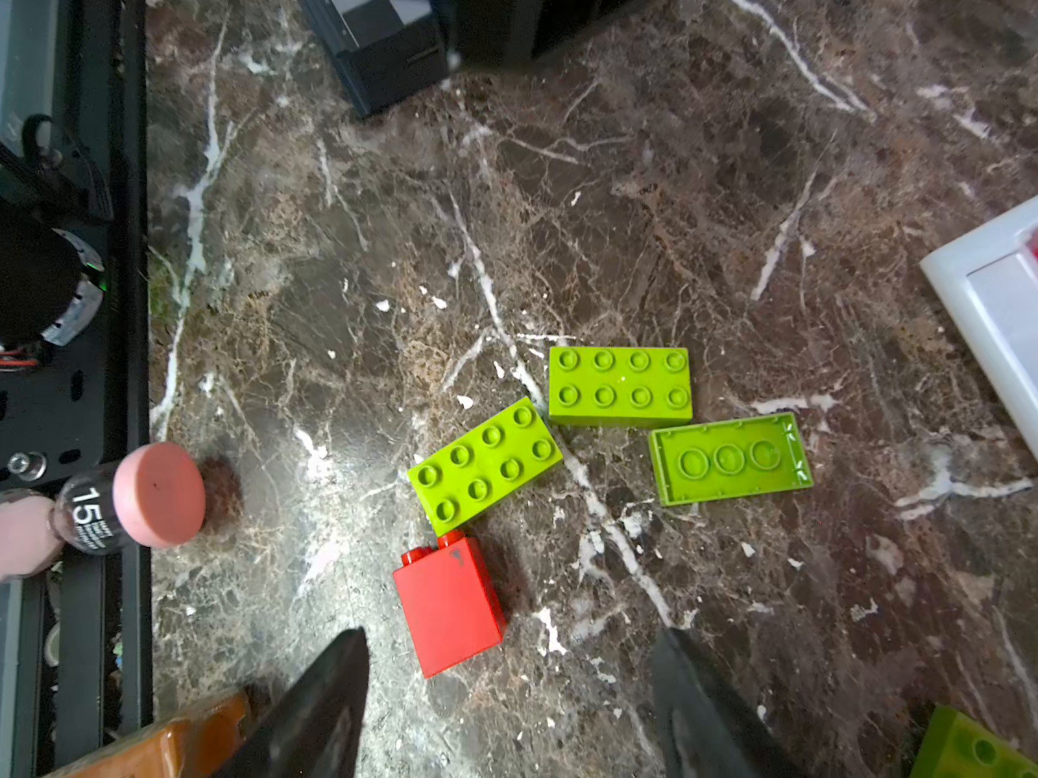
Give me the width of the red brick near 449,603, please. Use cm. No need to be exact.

3cm

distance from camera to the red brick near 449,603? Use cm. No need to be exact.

17cm

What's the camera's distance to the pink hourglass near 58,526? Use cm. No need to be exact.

18cm

